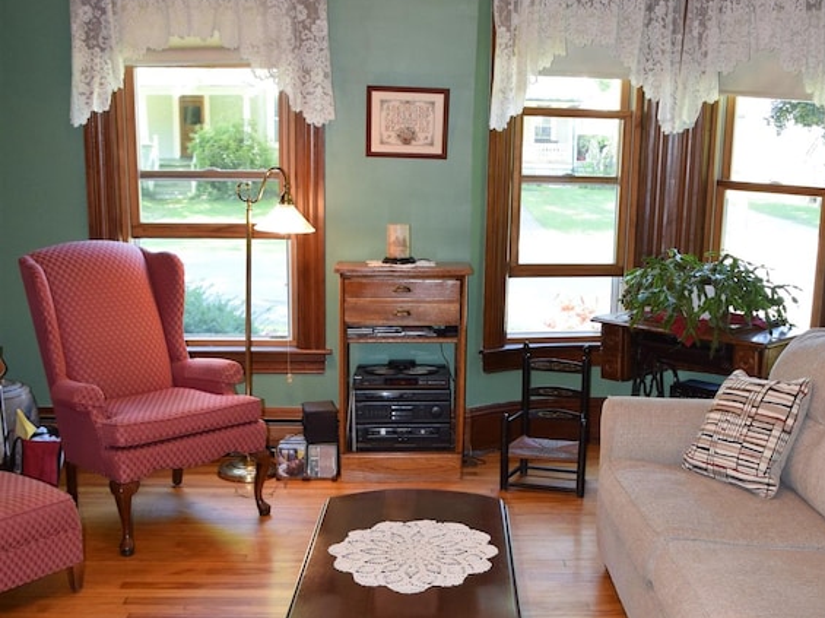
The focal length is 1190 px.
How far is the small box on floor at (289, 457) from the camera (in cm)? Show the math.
Endpoints: (291, 435), (291, 479)
True size ≈ 21.2 cm
Size in pixels = 479 - 435 = 44 px
Distance from the camera = focal length * true size / size in pixels = 1190 * 21.2 / 44 = 573.4 cm
